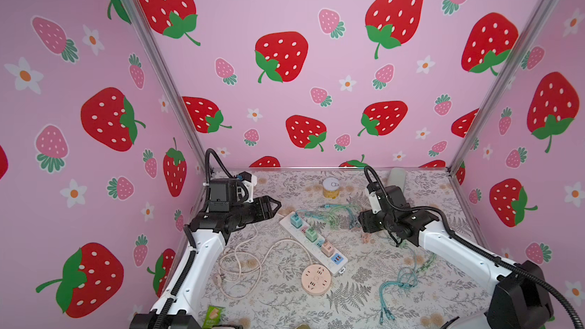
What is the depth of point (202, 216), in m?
0.572
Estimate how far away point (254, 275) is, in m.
0.910
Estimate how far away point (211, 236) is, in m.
0.528
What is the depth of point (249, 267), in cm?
93.1
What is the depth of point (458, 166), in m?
1.242
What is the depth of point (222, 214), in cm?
57.8
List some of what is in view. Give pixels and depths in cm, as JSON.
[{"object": "yellow labelled food can", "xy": [330, 185], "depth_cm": 110.5}, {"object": "round pink power socket", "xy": [316, 279], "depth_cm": 87.3}, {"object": "beige power strip cord", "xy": [257, 285], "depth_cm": 88.9}]
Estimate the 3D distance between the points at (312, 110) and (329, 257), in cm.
58.1
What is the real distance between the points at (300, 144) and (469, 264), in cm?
85.1
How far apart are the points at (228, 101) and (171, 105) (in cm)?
20.7
